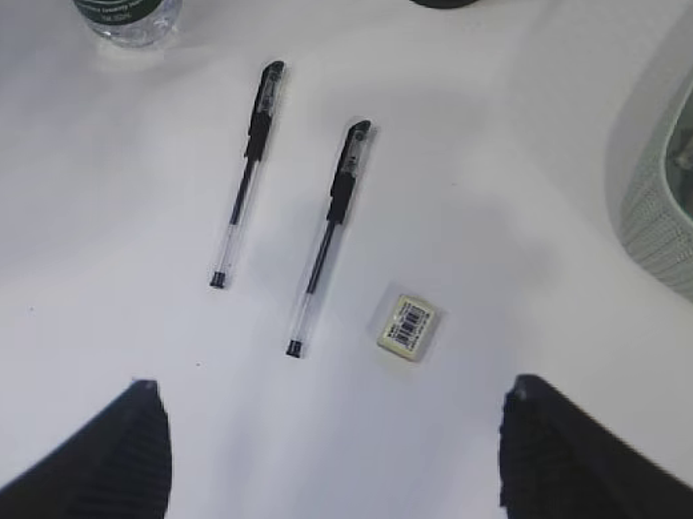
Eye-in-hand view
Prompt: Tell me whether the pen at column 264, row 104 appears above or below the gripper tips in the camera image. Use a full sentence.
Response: The pen at column 264, row 104 appears above the gripper tips in the camera image.

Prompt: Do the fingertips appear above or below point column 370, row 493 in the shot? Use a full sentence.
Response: In the shot, the fingertips are above point column 370, row 493.

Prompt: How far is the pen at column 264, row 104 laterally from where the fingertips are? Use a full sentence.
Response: The side-to-side move that centers the gripper on the pen at column 264, row 104 is 3.5 cm to the left.

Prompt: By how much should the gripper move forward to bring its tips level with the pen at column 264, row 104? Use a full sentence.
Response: To be level with the pen at column 264, row 104, the gripper must still advance 31.2 cm.

